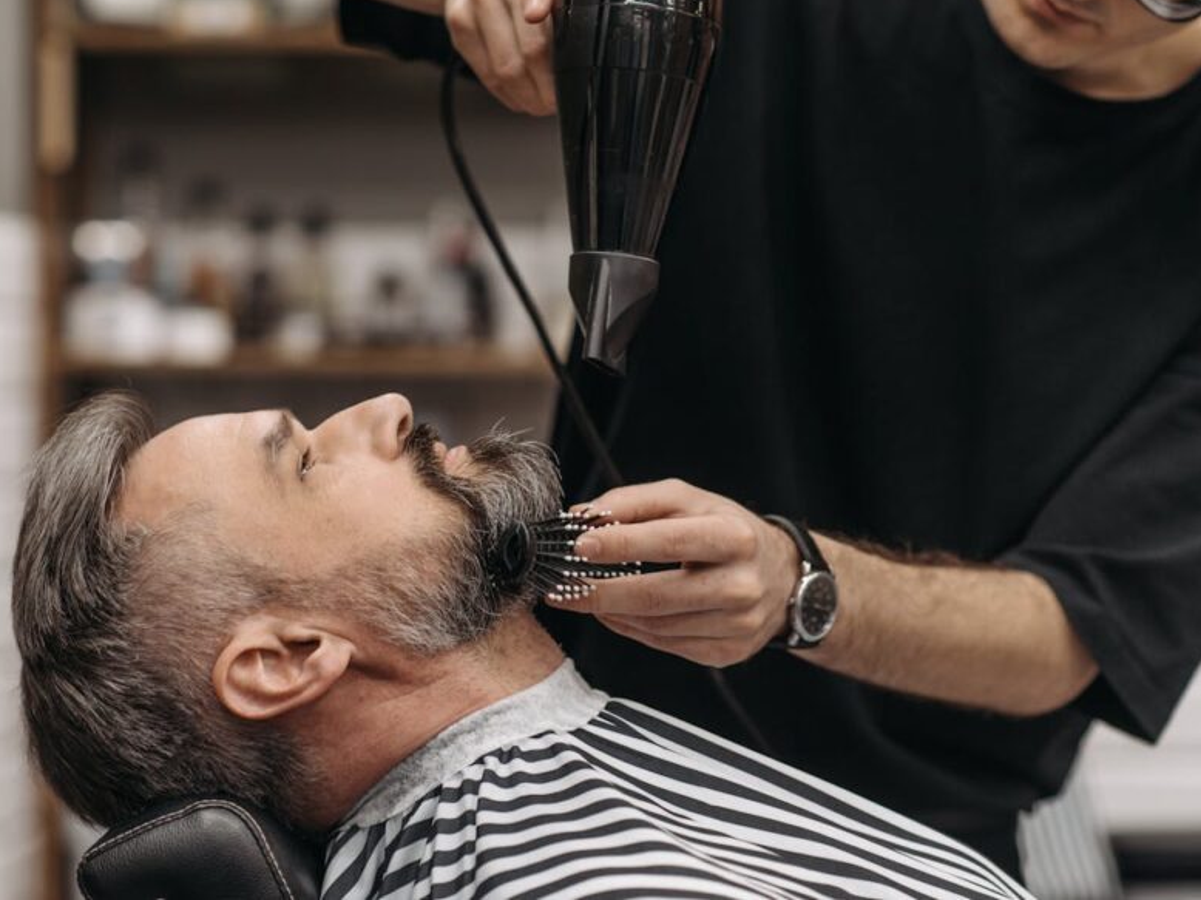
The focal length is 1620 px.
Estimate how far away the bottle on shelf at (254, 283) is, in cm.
315.0
